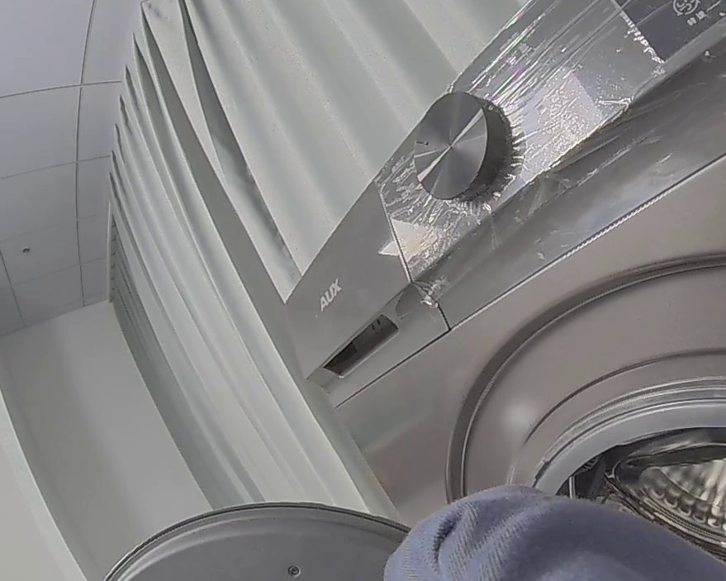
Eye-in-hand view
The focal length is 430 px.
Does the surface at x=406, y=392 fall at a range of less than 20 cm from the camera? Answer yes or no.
No.

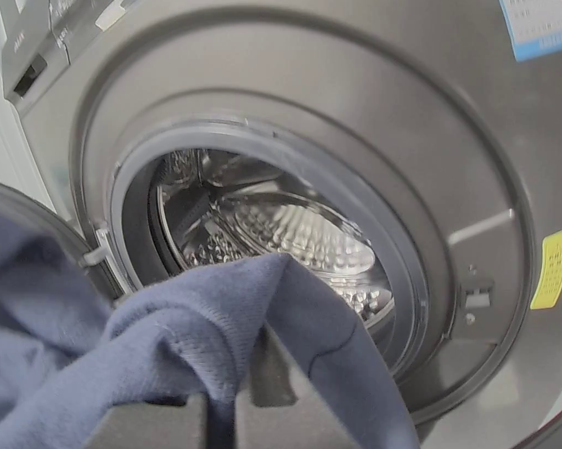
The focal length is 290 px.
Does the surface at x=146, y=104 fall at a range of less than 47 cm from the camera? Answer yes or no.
Yes.

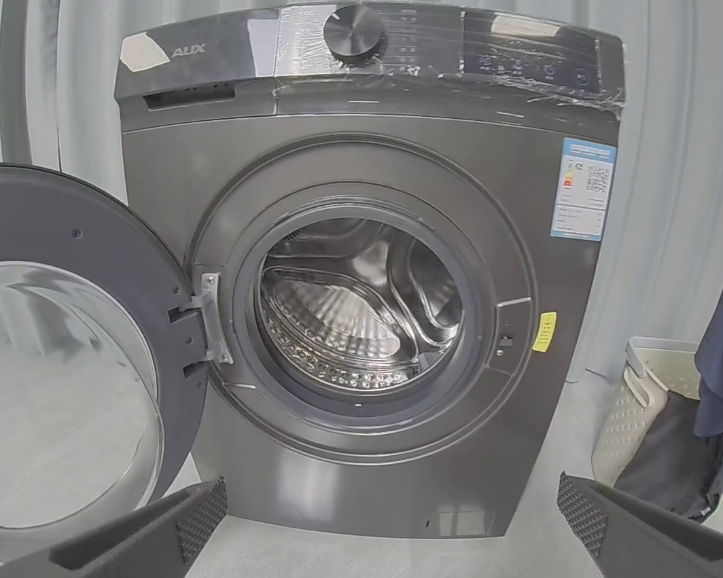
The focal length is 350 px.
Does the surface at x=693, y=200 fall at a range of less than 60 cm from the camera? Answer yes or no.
No.

